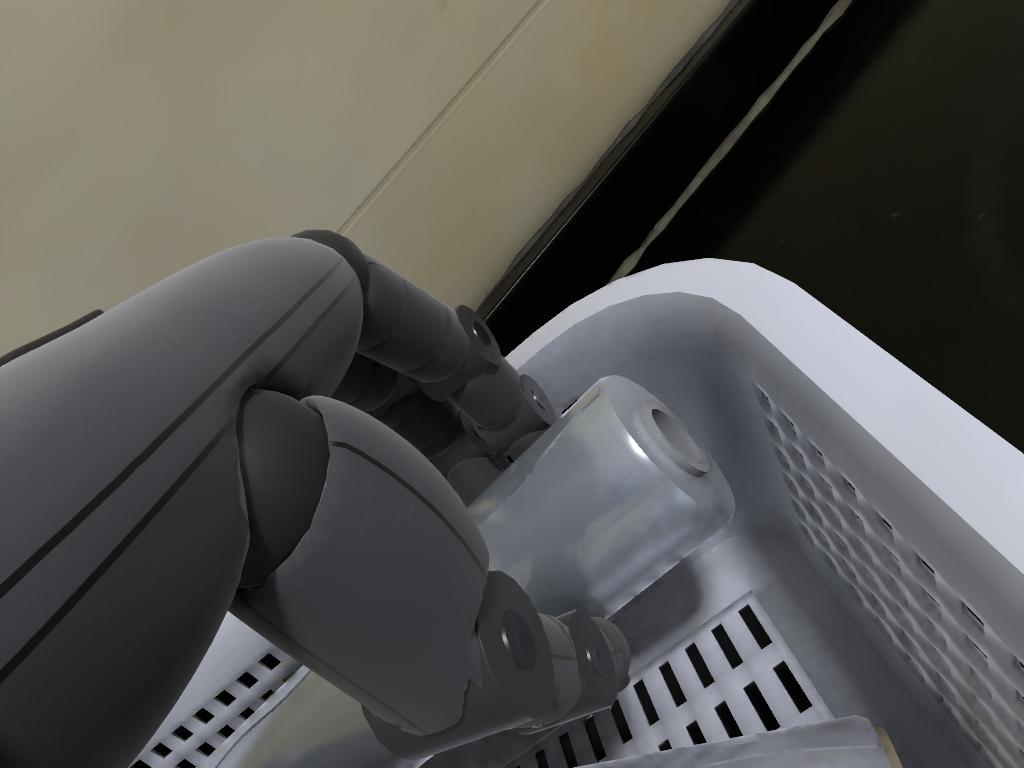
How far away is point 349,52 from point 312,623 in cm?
26.2

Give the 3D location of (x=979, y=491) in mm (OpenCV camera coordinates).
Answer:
(68, 16, 105)

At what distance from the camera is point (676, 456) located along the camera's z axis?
151 millimetres

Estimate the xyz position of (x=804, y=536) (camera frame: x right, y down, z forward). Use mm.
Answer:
(81, 42, 201)

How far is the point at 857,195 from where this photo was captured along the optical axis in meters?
0.284

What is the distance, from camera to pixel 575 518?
14.9 centimetres

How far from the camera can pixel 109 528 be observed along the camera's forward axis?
6.2 cm

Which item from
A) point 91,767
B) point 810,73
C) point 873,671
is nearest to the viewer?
point 91,767

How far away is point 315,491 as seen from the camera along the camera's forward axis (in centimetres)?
8.5

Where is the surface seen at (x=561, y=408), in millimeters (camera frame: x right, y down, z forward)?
(14, 7, 209)

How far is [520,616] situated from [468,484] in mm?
81

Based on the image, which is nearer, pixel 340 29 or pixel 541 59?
pixel 340 29

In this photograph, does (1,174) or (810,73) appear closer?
(1,174)

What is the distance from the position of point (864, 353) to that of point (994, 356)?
0.106m

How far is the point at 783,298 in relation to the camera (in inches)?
6.08

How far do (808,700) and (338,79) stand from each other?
0.890 ft

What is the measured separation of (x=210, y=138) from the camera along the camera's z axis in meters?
0.276

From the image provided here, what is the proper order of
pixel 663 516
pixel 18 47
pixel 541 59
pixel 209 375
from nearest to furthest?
pixel 209 375, pixel 663 516, pixel 18 47, pixel 541 59

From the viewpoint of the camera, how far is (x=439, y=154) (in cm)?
31.8

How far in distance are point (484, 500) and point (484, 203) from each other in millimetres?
199

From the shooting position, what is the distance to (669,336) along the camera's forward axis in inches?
7.45

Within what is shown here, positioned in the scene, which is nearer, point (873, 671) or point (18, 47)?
point (873, 671)

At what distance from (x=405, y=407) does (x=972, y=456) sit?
124mm
